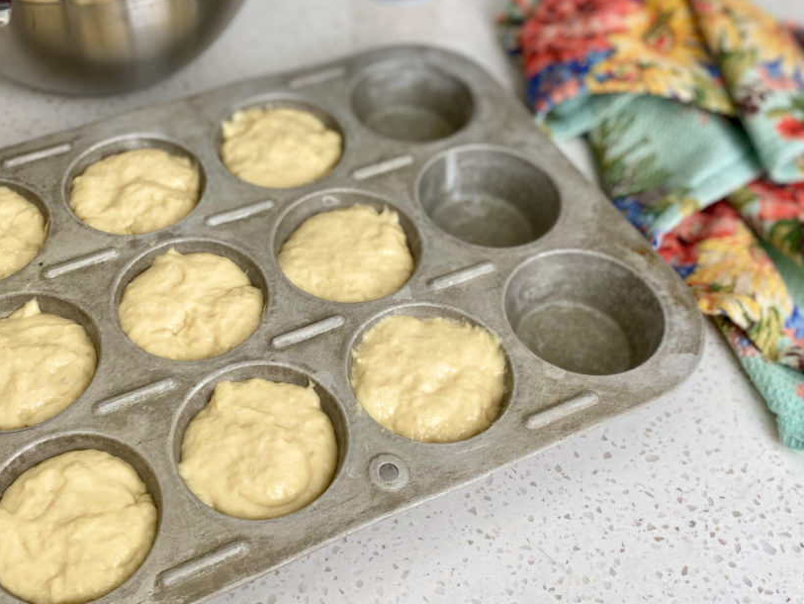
Query: The empty muffin cup located at x=584, y=312 closer than 100 cm to the lens?
a: No b: Yes
Result: b
Query: What distance is the greased muffin tin located at x=141, y=404 from the camera at?
a: 57.5 cm b: 27.5 cm c: 120.3 cm
Result: a
Query: Tell me how far into the scene the raw dough ball located at x=69, y=528 sits, measured from the camera.
a: 54.5 cm b: 28.1 cm
Result: a
Query: What's the z-distance of the surface at x=464, y=385 from the camera?
a: 111.9 cm b: 59.6 cm c: 31.8 cm d: 209.9 cm
Result: b
Query: Looking at this photo, would you say the surface at x=403, y=188 is nearer to the camera than the surface at x=391, y=31?
a: Yes b: No
Result: a
